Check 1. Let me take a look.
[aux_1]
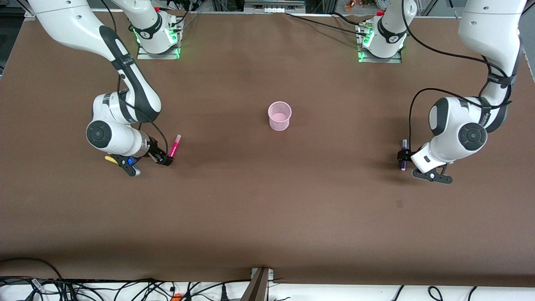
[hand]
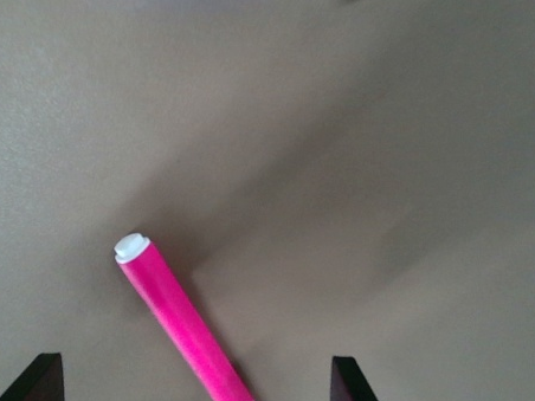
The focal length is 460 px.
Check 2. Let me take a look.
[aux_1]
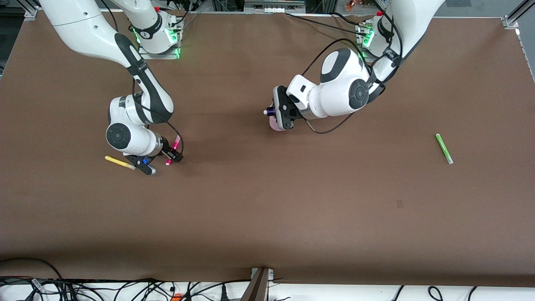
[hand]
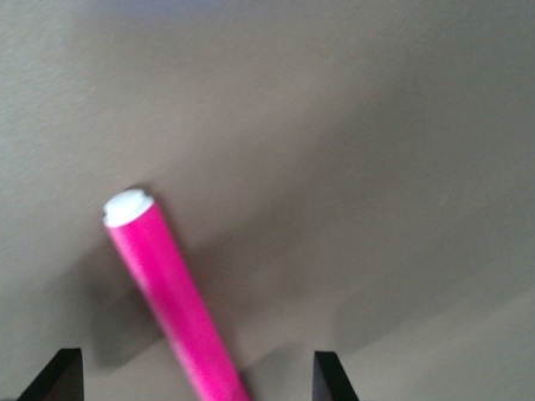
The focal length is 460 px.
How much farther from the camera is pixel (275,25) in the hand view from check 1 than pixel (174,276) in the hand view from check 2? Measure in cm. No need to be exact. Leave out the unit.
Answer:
2
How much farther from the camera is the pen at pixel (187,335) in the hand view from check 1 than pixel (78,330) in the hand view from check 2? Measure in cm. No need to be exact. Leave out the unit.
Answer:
4
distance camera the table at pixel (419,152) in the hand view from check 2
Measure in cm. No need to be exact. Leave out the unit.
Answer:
15
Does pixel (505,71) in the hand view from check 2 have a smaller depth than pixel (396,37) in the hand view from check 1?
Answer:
Yep
